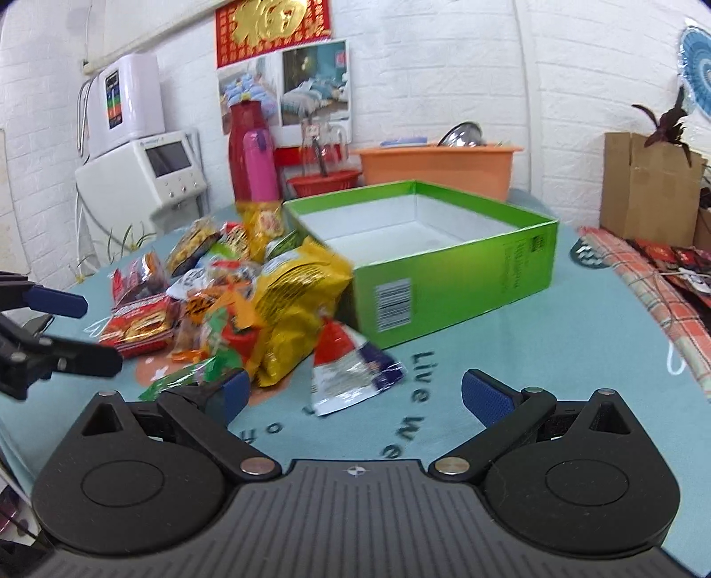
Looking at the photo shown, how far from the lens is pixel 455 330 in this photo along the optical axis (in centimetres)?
25.2

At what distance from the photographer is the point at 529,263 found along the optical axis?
0.870 feet

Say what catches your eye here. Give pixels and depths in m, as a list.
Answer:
- big yellow bag [297, 306]: 0.224 m
- green box [444, 284]: 0.237 m
- red-white-blue packet [350, 369]: 0.194 m

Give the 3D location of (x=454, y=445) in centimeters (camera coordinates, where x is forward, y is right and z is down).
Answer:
(15.7, 5.1, 8.2)

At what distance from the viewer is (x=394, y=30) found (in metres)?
0.628

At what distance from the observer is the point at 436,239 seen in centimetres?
43.5

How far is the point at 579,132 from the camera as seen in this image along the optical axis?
61.9 centimetres

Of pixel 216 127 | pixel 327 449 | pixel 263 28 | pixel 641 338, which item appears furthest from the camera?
pixel 216 127

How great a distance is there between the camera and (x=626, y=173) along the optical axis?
52.2 centimetres

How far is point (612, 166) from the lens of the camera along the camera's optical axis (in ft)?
1.915

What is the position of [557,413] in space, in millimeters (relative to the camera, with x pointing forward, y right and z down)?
(75, 55, 34)

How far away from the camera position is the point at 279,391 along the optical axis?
0.691 ft

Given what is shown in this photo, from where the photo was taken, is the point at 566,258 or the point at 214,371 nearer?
the point at 214,371

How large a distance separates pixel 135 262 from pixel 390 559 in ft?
1.467

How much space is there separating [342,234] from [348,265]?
0.282m

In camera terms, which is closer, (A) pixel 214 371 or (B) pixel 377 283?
(A) pixel 214 371

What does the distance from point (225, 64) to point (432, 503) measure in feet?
3.478

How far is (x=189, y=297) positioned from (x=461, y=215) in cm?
33.2
